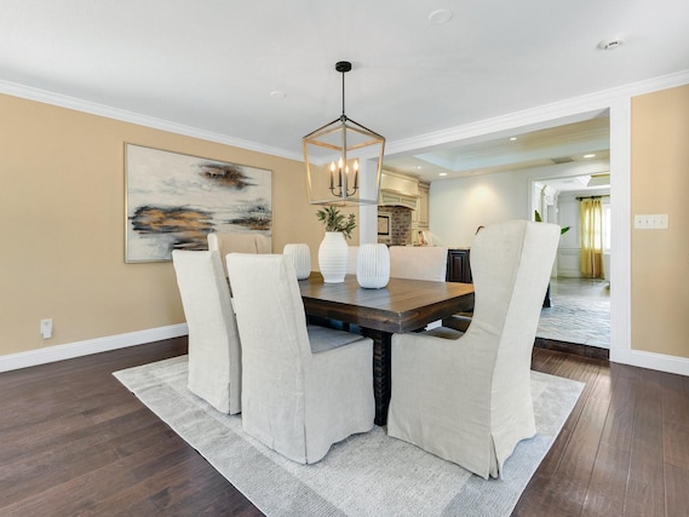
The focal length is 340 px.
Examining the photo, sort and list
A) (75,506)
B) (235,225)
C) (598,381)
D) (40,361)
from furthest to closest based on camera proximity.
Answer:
(235,225) > (40,361) > (598,381) > (75,506)

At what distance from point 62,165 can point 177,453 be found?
8.95 ft

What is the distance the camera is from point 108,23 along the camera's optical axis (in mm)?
1988

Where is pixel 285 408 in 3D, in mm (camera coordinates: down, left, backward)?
(677, 267, -1552)

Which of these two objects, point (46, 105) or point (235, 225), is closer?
point (46, 105)

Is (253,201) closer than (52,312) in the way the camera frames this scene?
No

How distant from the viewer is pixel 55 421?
1934 mm

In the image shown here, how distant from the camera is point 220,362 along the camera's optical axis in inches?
79.1

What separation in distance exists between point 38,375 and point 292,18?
3.10 m

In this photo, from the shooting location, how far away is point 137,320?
3.43 m

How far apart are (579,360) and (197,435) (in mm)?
2969

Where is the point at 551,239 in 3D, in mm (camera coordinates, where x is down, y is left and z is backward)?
(-81, -865, -1431)

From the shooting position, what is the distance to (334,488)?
1.36 metres

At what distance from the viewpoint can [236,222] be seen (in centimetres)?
412

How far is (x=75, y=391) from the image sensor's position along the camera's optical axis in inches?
91.7

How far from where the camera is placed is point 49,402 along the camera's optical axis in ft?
7.14

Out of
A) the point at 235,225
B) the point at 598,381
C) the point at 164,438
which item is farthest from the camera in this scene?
the point at 235,225

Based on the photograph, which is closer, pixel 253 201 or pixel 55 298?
pixel 55 298

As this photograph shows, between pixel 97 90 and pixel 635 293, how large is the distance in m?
4.69

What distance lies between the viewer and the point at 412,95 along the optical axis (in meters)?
2.95

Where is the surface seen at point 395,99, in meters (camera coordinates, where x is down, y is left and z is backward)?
(-1.41, -0.45, -3.05)

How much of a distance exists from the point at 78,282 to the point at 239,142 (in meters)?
2.24

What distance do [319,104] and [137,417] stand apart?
2778 millimetres
